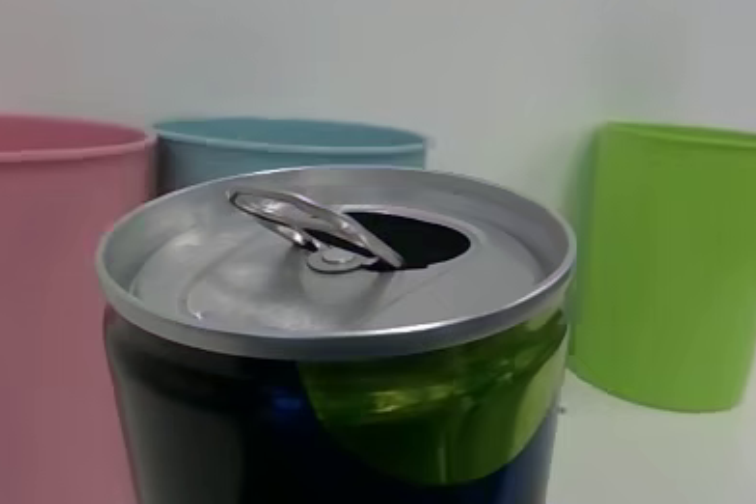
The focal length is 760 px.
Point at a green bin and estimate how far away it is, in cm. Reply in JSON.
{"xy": [677, 255], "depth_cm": 59.9}
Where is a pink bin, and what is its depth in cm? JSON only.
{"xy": [12, 452], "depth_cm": 32.3}
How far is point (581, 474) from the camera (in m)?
0.521
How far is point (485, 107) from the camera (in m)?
0.608
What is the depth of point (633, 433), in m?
0.587
